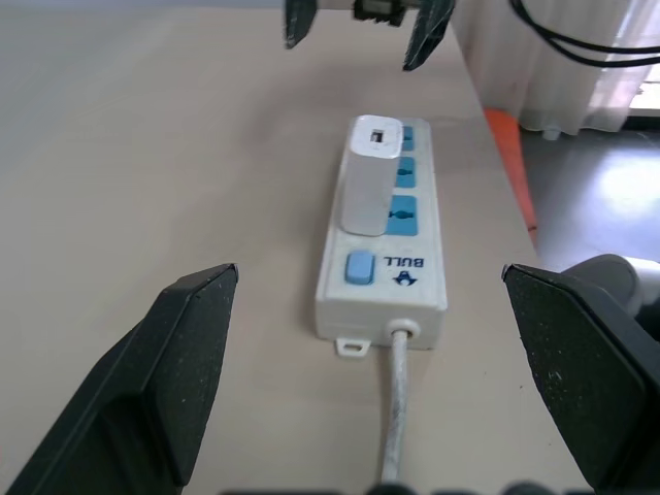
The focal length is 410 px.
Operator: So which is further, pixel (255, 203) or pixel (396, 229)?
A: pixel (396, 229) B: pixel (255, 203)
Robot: B
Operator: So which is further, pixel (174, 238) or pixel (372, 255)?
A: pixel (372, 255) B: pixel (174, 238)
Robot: B
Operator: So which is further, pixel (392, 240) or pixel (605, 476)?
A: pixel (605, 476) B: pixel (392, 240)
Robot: B
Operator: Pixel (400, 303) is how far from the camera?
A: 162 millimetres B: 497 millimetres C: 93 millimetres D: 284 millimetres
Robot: A
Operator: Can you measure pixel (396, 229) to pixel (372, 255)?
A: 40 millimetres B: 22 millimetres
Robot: B
